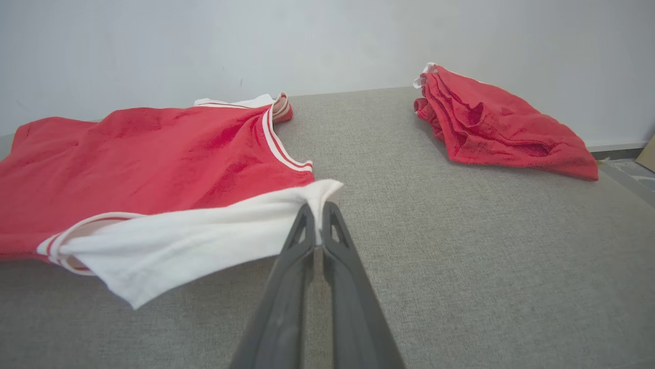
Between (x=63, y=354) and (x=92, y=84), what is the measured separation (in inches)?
28.63

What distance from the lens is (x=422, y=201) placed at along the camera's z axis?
22.1 cm

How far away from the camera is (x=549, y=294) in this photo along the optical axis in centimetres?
15.8

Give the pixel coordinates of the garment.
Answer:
(154,169)

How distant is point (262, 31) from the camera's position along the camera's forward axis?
1.840 feet

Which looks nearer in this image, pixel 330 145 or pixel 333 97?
pixel 330 145

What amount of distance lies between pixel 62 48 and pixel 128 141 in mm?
529

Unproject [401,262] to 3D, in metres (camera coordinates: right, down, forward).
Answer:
(0.053, 0.043, 0.180)

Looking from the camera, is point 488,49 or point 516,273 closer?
point 516,273

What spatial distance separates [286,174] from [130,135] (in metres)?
0.238

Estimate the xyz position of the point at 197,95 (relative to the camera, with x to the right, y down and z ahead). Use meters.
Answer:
(-0.333, -0.274, 0.627)

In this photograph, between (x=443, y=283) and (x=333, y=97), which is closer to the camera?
(x=443, y=283)

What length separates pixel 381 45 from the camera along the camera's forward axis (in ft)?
1.949

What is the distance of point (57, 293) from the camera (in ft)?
0.560

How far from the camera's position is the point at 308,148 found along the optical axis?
0.287 metres

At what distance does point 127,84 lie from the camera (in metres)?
0.600

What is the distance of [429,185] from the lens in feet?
0.769

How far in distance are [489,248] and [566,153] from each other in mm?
146
